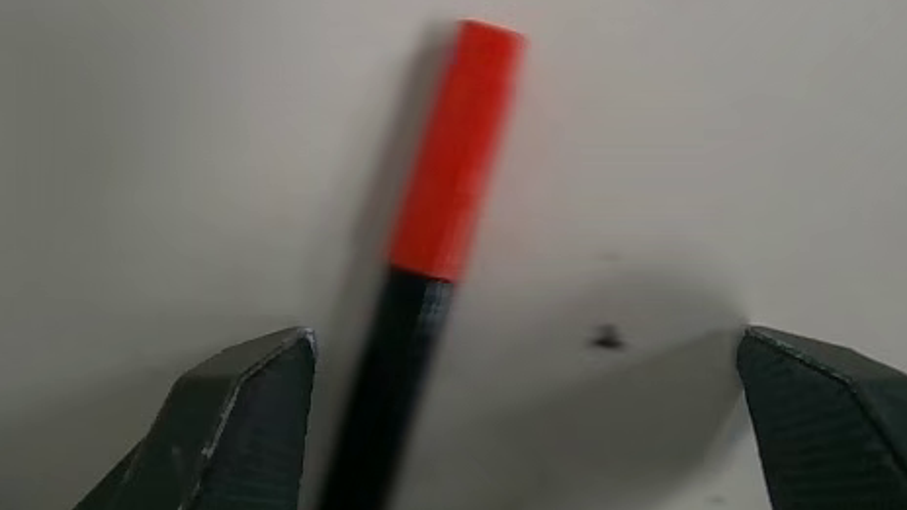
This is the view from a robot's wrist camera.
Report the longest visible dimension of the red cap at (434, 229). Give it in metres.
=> 0.034 m.
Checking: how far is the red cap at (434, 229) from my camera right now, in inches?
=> 4.1 in.
